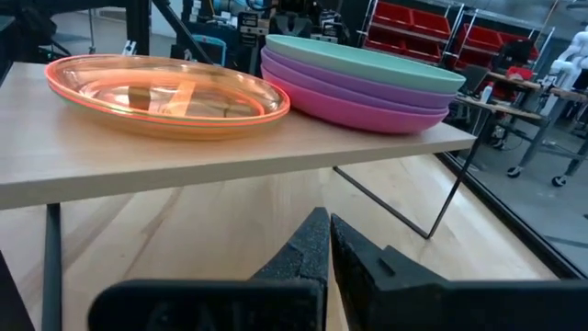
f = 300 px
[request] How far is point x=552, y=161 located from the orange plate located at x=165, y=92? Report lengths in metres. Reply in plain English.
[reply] approx 4.503 m
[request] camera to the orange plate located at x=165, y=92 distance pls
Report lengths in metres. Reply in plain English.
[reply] I'd estimate 0.236 m.
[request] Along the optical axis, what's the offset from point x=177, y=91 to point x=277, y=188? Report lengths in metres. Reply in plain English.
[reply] Around 0.187 m, I think.
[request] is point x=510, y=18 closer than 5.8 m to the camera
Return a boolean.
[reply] true
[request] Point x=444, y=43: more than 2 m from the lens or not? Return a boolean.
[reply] true
